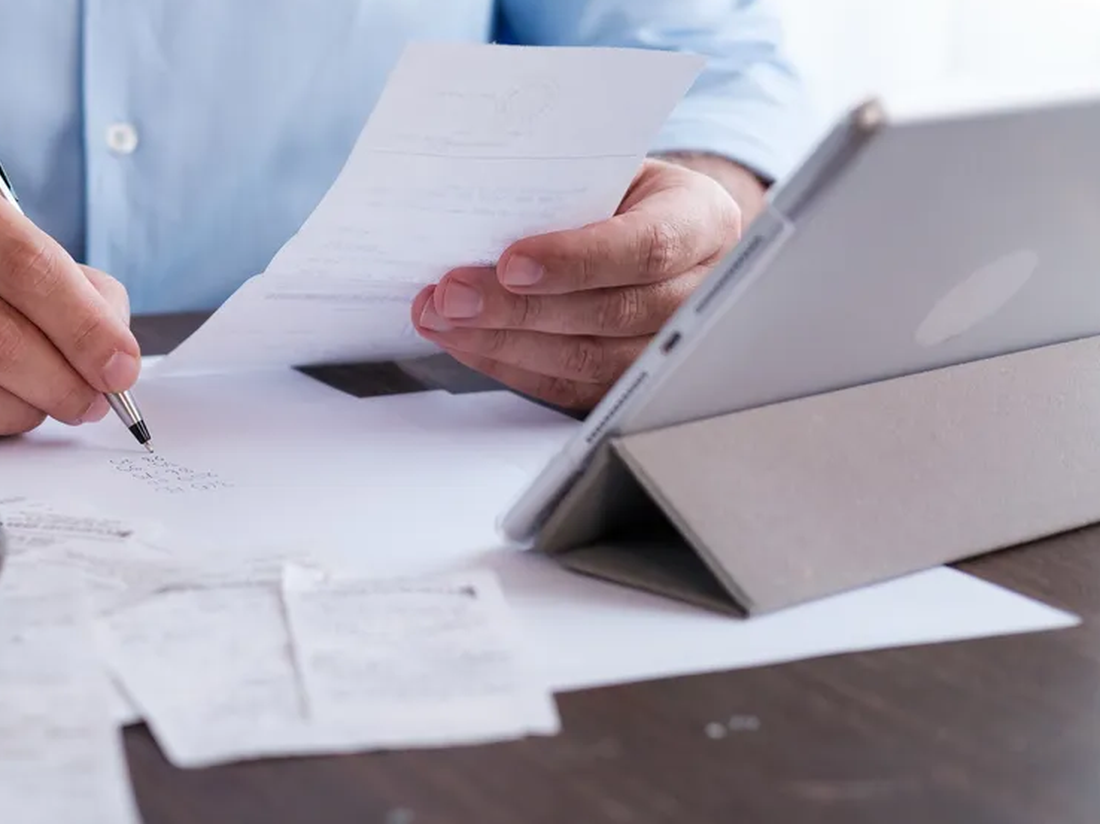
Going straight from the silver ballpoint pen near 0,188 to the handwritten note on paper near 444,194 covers 6 inches.
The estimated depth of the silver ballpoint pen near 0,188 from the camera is 35 inches.
